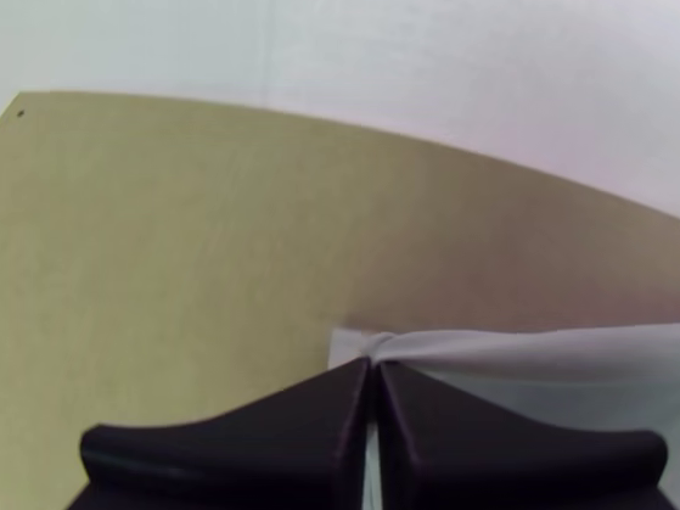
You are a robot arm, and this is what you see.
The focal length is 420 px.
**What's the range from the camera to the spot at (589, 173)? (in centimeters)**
30.3

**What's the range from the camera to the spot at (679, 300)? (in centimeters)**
24.7

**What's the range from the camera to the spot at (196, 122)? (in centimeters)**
25.9

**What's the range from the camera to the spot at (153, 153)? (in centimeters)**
24.1

